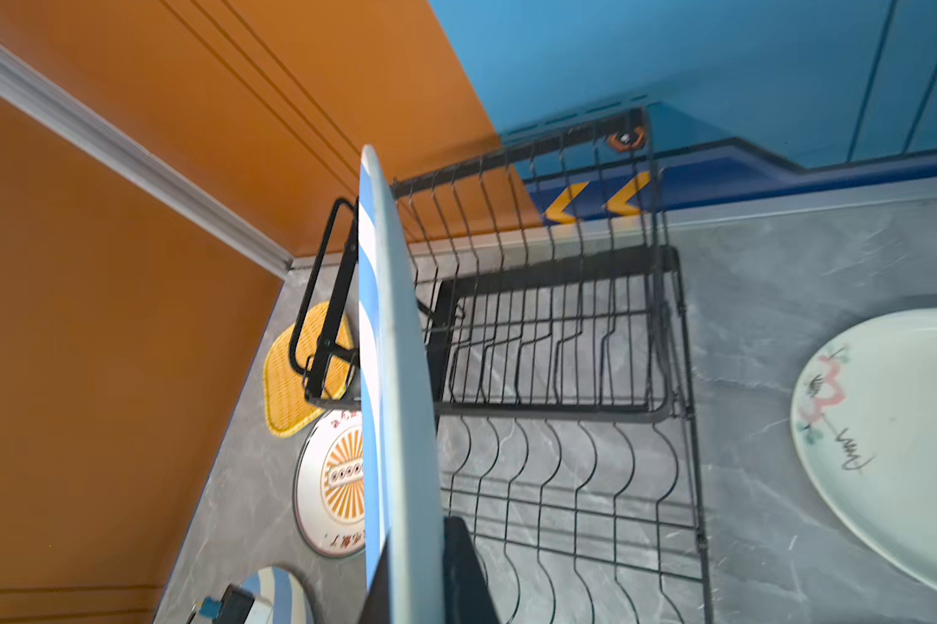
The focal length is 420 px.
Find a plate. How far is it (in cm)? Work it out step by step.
Position in the image: (913, 396)
Opposite edges: (912, 311), (912, 575)
Span in the image = 575 - 311 = 264 px
Physical span ≈ 18.6 cm
Depth = focal length · physical span / span in the image = 420 · 18.6 / 264 = 29.6 cm
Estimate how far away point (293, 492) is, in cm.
60.8
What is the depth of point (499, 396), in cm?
52.2
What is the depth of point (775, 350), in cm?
39.3
